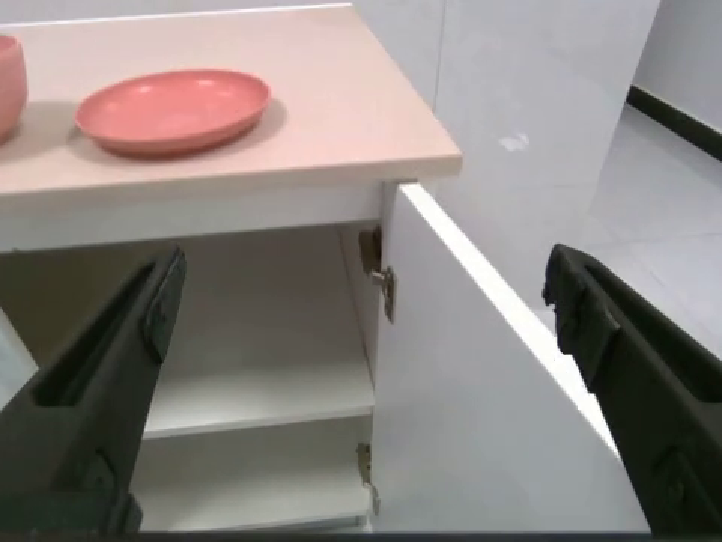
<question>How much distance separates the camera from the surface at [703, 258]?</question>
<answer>~1.44 metres</answer>
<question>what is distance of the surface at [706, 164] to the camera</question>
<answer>~1.81 metres</answer>
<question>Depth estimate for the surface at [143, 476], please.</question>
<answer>~0.80 metres</answer>
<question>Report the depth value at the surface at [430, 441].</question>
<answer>~0.42 metres</answer>
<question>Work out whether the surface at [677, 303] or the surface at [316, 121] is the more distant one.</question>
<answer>the surface at [677, 303]</answer>
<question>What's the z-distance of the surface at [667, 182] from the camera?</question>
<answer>~1.73 metres</answer>
